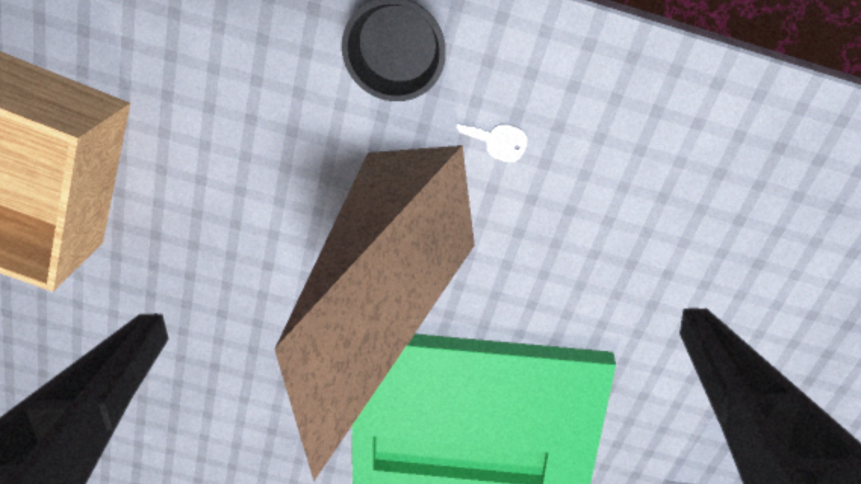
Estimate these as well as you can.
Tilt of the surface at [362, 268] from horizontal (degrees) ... 73 degrees
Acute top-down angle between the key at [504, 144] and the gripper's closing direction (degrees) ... 21 degrees
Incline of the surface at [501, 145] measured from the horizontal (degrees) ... 0 degrees
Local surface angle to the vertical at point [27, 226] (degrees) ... 0 degrees
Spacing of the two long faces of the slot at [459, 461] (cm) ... 3.8 cm
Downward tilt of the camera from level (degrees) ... 59 degrees
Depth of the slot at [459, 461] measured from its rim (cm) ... 1.1 cm
